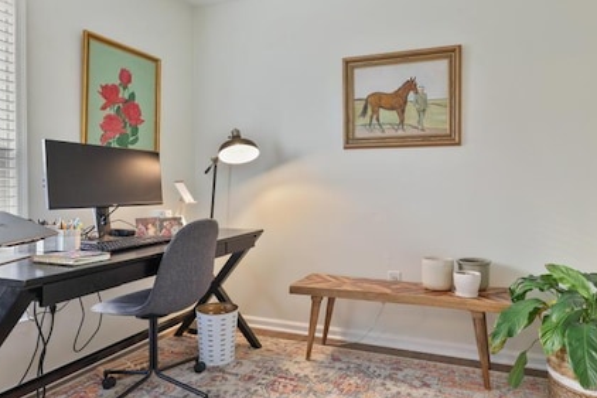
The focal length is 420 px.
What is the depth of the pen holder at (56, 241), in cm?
196.8
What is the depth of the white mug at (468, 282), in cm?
233.4
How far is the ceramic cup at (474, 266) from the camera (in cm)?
249.6
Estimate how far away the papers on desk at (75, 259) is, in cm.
168.6
